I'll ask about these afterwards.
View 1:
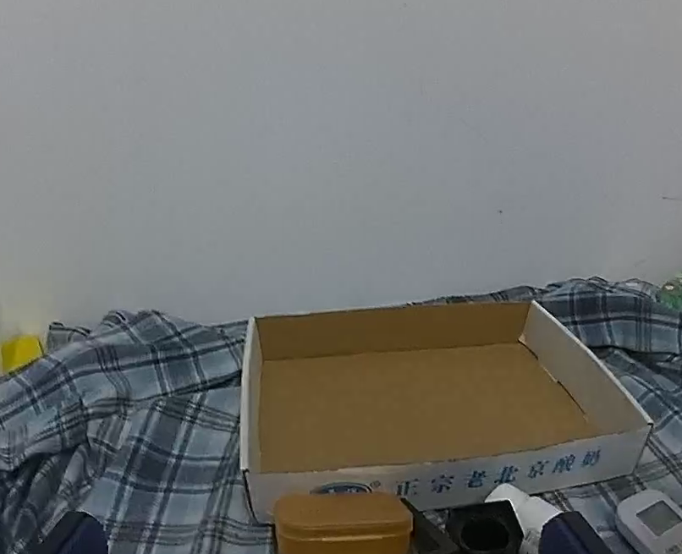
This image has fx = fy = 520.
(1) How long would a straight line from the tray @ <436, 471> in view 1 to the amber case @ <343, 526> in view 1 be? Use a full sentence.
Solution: The tray @ <436, 471> in view 1 and the amber case @ <343, 526> in view 1 are 2.6 inches apart.
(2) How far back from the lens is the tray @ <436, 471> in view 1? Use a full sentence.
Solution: The estimated depth of the tray @ <436, 471> in view 1 from the camera is 9.6 inches.
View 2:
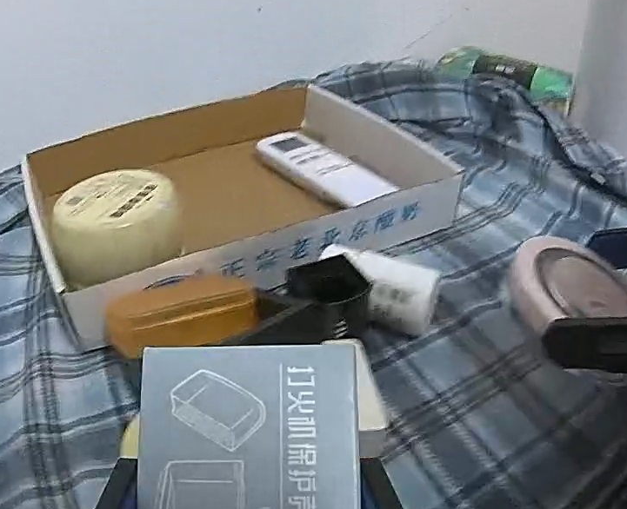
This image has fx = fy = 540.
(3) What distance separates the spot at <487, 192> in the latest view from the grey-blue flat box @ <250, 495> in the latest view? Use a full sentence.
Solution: The spot at <487, 192> in the latest view and the grey-blue flat box @ <250, 495> in the latest view sit about 13.1 inches from each other.
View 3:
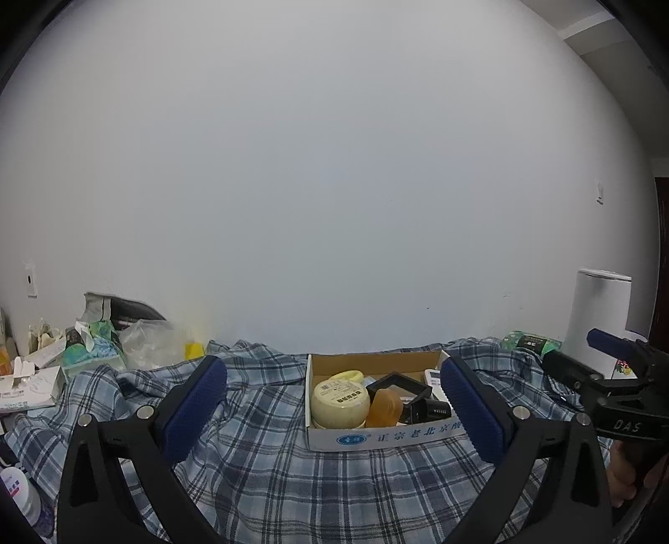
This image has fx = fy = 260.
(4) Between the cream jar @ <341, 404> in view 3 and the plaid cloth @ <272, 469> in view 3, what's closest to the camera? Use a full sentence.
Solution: The nearer to the camera, of the cream jar @ <341, 404> in view 3 and the plaid cloth @ <272, 469> in view 3, is the plaid cloth.
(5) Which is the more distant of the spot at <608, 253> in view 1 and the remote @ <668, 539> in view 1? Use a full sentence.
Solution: Measured from the camera, the farther of the spot at <608, 253> in view 1 and the remote @ <668, 539> in view 1 is the spot at <608, 253> in view 1.
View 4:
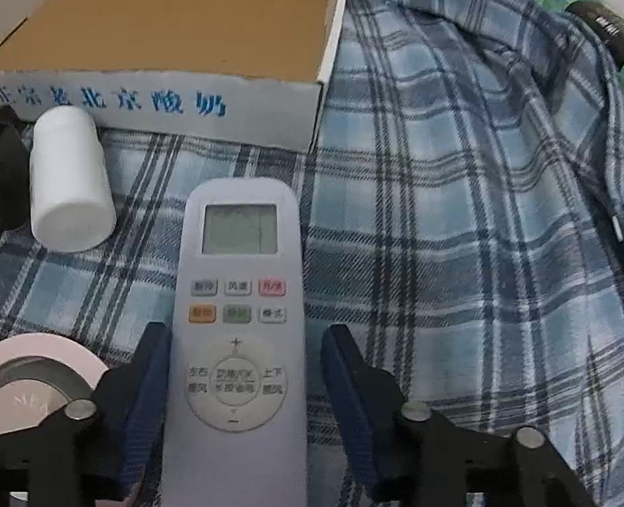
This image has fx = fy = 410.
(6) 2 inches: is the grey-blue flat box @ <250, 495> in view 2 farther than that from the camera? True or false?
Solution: true
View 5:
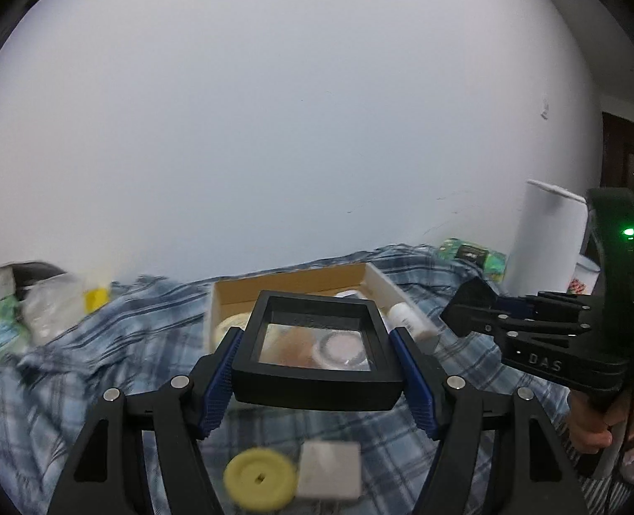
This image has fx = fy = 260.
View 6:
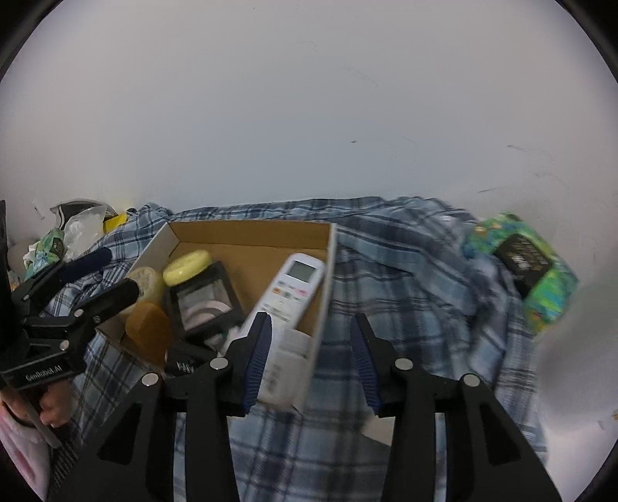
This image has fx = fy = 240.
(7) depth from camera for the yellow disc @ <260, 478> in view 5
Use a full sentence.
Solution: From where the picture was taken, the yellow disc @ <260, 478> in view 5 is about 5.4 inches away.
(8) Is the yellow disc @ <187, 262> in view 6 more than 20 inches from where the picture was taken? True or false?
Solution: false
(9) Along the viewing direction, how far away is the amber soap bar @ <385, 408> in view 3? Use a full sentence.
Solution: The scene depth at the amber soap bar @ <385, 408> in view 3 is 10.0 inches.
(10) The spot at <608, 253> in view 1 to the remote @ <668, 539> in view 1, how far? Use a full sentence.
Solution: The vector from the spot at <608, 253> in view 1 to the remote @ <668, 539> in view 1 has a length of 16.4 inches.
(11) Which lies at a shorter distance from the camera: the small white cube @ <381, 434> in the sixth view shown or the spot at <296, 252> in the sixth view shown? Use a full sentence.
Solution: Checking the small white cube @ <381, 434> in the sixth view shown against the spot at <296, 252> in the sixth view shown, the one with less depth is the small white cube @ <381, 434> in the sixth view shown.
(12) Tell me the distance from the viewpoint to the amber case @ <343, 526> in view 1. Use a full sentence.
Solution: The camera is separated from the amber case @ <343, 526> in view 1 by 7.9 inches.
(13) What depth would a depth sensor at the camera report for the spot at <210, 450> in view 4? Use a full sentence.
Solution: In camera coordinates, the spot at <210, 450> in view 4 has a depth of 3.8 inches.
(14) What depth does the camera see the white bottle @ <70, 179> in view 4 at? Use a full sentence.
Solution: Relative to the camera, the white bottle @ <70, 179> in view 4 sits at a depth of 4.7 inches.
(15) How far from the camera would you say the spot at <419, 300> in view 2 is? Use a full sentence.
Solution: The image puts the spot at <419, 300> in view 2 at a depth of 9.5 inches.
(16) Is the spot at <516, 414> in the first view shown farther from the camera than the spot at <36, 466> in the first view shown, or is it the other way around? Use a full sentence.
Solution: Of the spot at <516, 414> in the first view shown and the spot at <36, 466> in the first view shown, the one sitting further away is the spot at <516, 414> in the first view shown.
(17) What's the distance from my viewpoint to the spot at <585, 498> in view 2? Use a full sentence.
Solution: The scene depth at the spot at <585, 498> in view 2 is 6.5 inches.
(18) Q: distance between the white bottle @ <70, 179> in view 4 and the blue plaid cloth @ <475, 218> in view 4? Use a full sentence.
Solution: A straight line from the white bottle @ <70, 179> in view 4 to the blue plaid cloth @ <475, 218> in view 4 would be 6.1 inches long.
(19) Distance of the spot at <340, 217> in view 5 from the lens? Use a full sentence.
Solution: From where the picture was taken, the spot at <340, 217> in view 5 is about 18.7 inches away.
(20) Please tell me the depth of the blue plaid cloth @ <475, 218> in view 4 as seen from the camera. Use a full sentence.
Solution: Along the camera's viewing axis, the blue plaid cloth @ <475, 218> in view 4 is 6.2 inches out.
